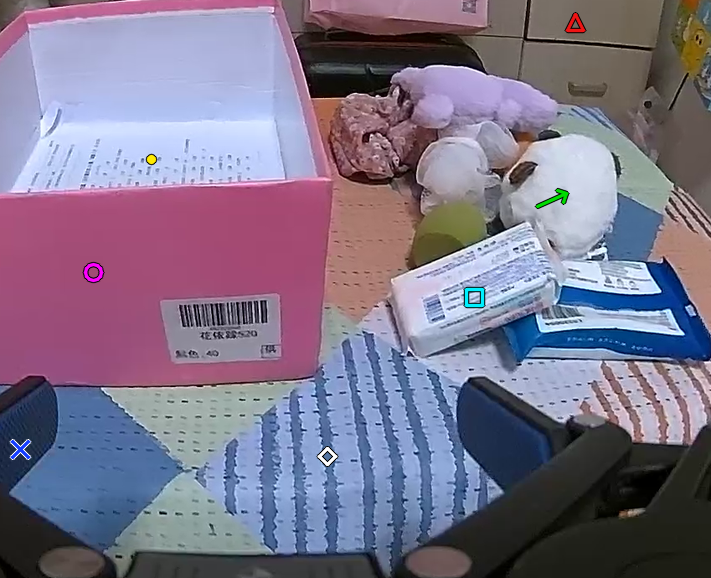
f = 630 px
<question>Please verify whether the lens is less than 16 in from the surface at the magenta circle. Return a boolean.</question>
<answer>true</answer>
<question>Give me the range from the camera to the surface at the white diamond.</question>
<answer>10.1 in</answer>
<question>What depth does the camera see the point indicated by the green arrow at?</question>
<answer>13.4 in</answer>
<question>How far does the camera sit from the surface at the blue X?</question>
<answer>4.1 in</answer>
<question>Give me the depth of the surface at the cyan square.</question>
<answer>11.6 in</answer>
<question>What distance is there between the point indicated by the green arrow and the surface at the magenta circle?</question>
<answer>10.0 in</answer>
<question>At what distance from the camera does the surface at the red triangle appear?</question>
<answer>46.3 in</answer>
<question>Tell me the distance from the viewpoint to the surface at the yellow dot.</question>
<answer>17.2 in</answer>
